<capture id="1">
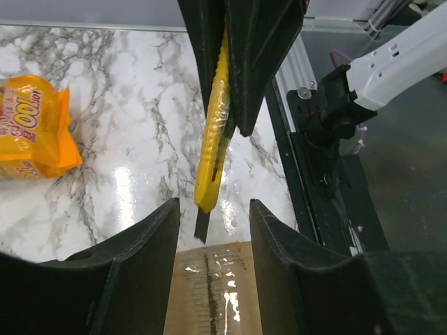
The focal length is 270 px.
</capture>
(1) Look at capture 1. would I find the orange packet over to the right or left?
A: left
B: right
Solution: A
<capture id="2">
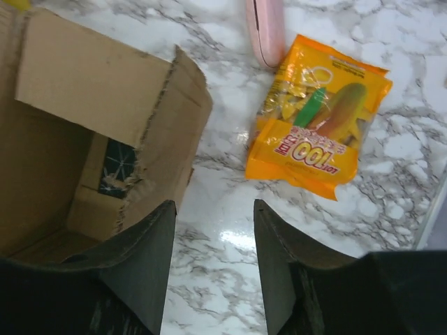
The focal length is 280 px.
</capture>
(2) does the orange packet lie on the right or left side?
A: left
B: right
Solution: B
